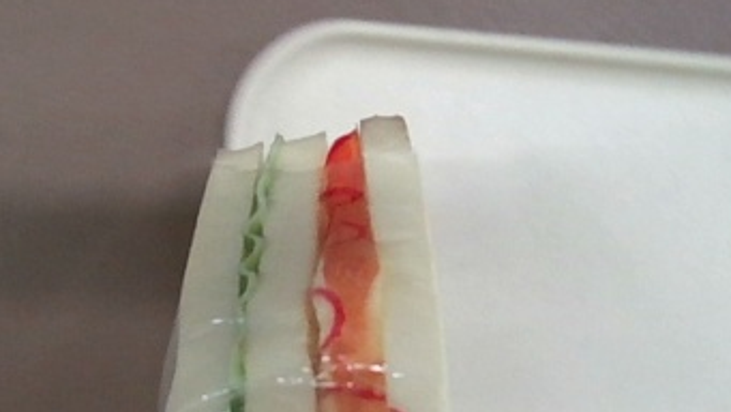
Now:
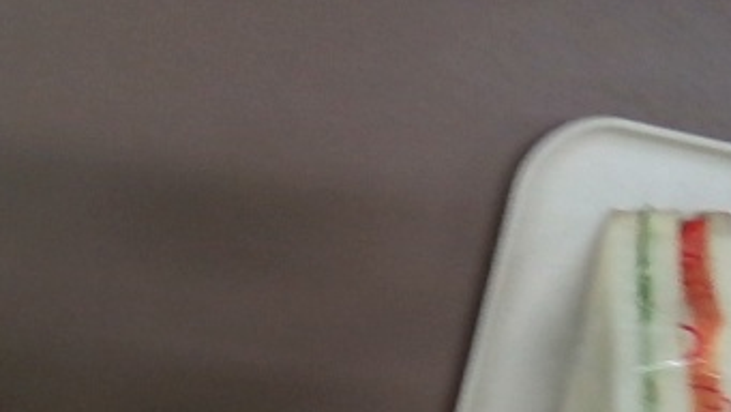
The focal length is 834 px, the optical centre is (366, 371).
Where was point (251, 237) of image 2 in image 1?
out of view
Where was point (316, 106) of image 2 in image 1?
out of view
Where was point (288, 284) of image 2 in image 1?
out of view
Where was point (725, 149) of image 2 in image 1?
[500, 46]
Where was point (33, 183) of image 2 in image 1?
out of view
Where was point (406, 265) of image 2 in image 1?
[117, 257]
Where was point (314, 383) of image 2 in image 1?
out of view
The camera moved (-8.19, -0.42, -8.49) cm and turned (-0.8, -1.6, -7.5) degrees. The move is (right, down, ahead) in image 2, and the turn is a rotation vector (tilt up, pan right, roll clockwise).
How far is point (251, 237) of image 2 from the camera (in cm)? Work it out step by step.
Match in image 1: out of view, so can't triangulate
Depth by eye: about 35.0 cm
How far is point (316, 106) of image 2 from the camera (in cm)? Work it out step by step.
Match in image 1: out of view, so can't triangulate
Depth by eye: about 33.2 cm
